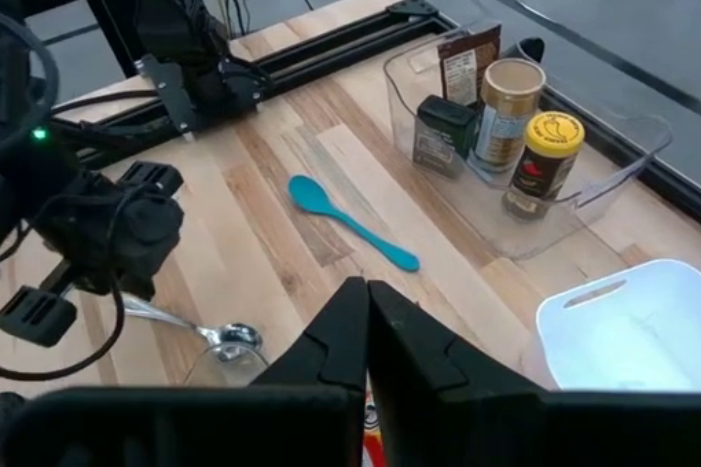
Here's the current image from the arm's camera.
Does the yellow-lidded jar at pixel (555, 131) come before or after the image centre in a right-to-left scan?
Before.
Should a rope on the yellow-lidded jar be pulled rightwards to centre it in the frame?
No.
